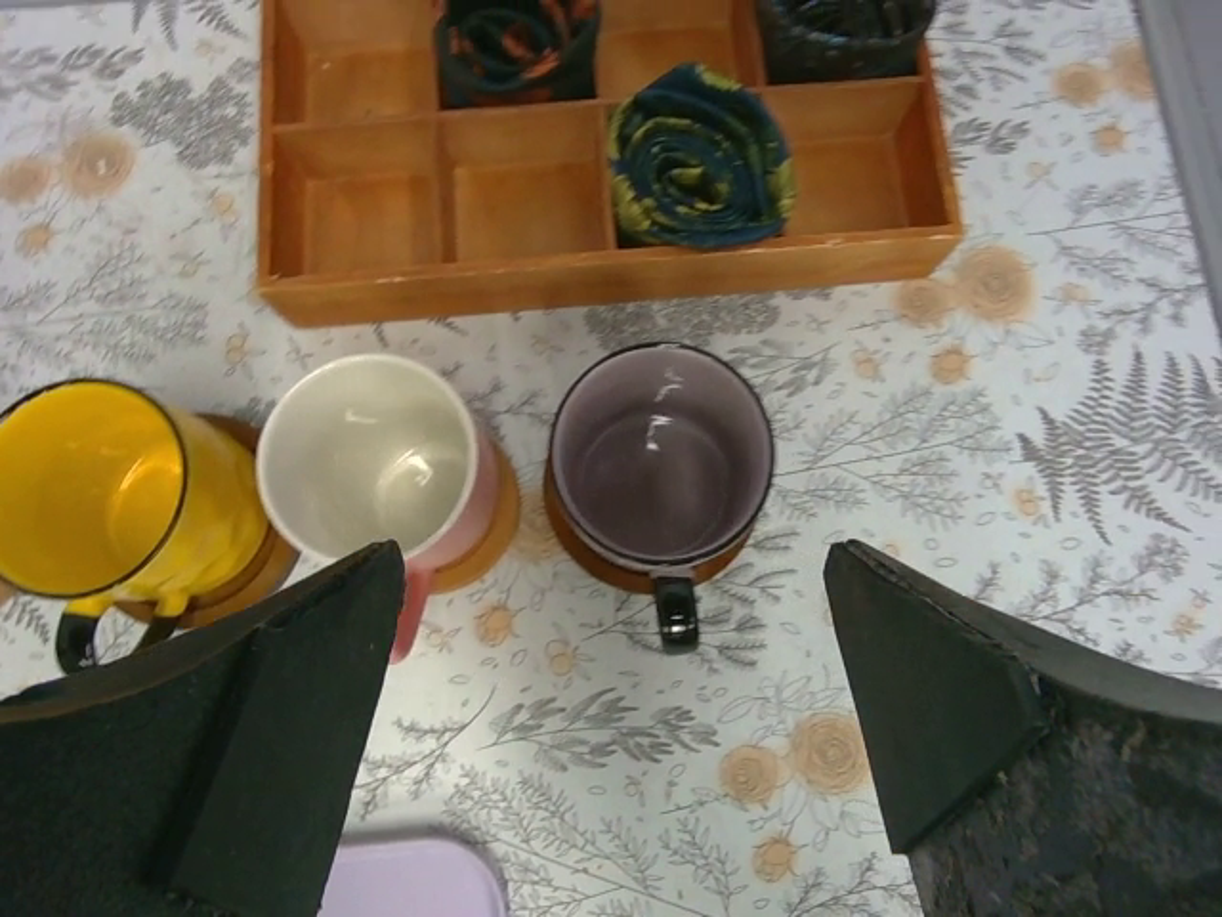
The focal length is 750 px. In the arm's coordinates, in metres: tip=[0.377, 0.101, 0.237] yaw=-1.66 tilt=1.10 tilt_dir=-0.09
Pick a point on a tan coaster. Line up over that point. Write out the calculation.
Tan coaster: pixel (621, 583)
Spot straight below the gripper: (621, 607)
Offset right in the picture: about 0.000 m
Offset up in the picture: about 0.011 m
Picture right, in the arm's axes = (cos(yaw), sin(yaw)) = (cos(-1.66), sin(-1.66)) = (-0.089, -0.996)
Picture up, in the arm's axes = (-sin(yaw), cos(yaw)) = (0.996, -0.089)
Move = offset right * picture right + offset up * picture up = 0.000 * (-0.089, -0.996) + 0.011 * (0.996, -0.089) = (0.011, -0.001) m
New position = tip + move = (0.377, 0.101) + (0.011, -0.001) = (0.388, 0.100) m
Length of the move = sqrt(0.011^2 + (-0.001)^2) = 0.011 m
Lined up before moving (within 0.02 m)? 0.011 < 0.02, so yes
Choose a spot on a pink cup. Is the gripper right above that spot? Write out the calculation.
Pink cup: pixel (375, 453)
Spot straight below the gripper: (621, 607)
Offset right in the picture: about -0.118 m
Offset up in the picture: about 0.071 m
Picture right, in the arm's axes = (cos(yaw), sin(yaw)) = (cos(-1.66), sin(-1.66)) = (-0.089, -0.996)
Picture up, in the arm's axes = (-sin(yaw), cos(yaw)) = (0.996, -0.089)
Move = offset right * picture right + offset up * picture up = -0.118 * (-0.089, -0.996) + 0.071 * (0.996, -0.089) = (0.081, 0.111) m
New position = tip + move = (0.377, 0.101) + (0.081, 0.111) = (0.458, 0.212) m
Length of the move = sqrt(0.081^2 + 0.111^2) = 0.137 m
Lined up (within 0.02 m)? 0.137 >= 0.02, so no
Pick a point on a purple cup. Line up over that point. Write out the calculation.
Purple cup: pixel (663, 453)
Spot straight below the gripper: (621, 607)
Offset right in the picture: about 0.021 m
Offset up in the picture: about 0.075 m
Picture right, in the arm's axes = (cos(yaw), sin(yaw)) = (cos(-1.66), sin(-1.66)) = (-0.089, -0.996)
Picture up, in the arm's axes = (-sin(yaw), cos(yaw)) = (0.996, -0.089)
Move = offset right * picture right + offset up * picture up = 0.021 * (-0.089, -0.996) + 0.075 * (0.996, -0.089) = (0.073, -0.028) m
New position = tip + move = (0.377, 0.101) + (0.073, -0.028) = (0.450, 0.073) m
Length of the move = sqrt(0.073^2 + (-0.028)^2) = 0.078 m
Lined up before moving (within 0.02 m)? 0.078 >= 0.02, so no
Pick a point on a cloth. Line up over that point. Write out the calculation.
Cloth: pixel (701, 167)
Spot straight below the gripper: (621, 607)
Offset right in the picture: about 0.041 m
Offset up in the picture: about 0.217 m
Picture right, in the arm's axes = (cos(yaw), sin(yaw)) = (cos(-1.66), sin(-1.66)) = (-0.089, -0.996)
Picture up, in the arm's axes = (-sin(yaw), cos(yaw)) = (0.996, -0.089)
Move = offset right * picture right + offset up * picture up = 0.041 * (-0.089, -0.996) + 0.217 * (0.996, -0.089) = (0.212, -0.060) m
New position = tip + move = (0.377, 0.101) + (0.212, -0.060) = (0.589, 0.041) m
Length of the move = sqrt(0.212^2 + (-0.060)^2) = 0.220 m
Lined up before moving (within 0.02 m)? 0.220 >= 0.02, so no
